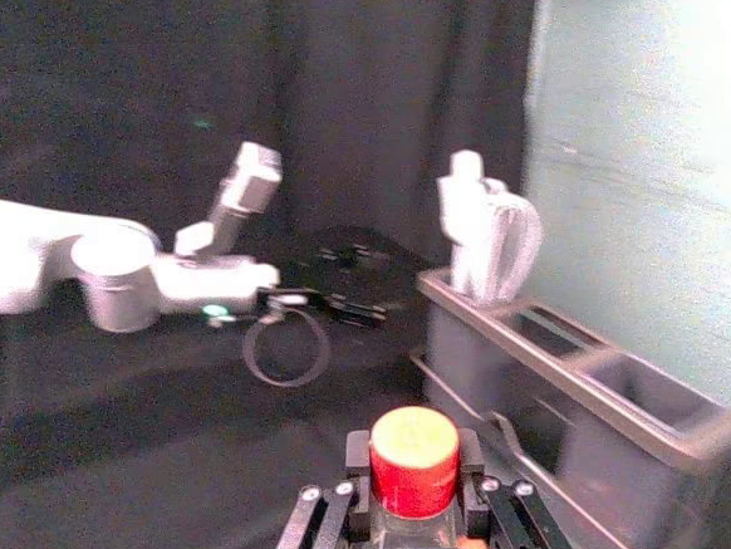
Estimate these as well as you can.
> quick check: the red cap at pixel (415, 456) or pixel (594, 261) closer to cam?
red cap at pixel (415, 456)
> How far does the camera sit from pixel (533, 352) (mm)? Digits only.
315
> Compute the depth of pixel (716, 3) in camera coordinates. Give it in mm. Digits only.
659
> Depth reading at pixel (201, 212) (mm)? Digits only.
878
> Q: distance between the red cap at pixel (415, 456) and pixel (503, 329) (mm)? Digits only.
218
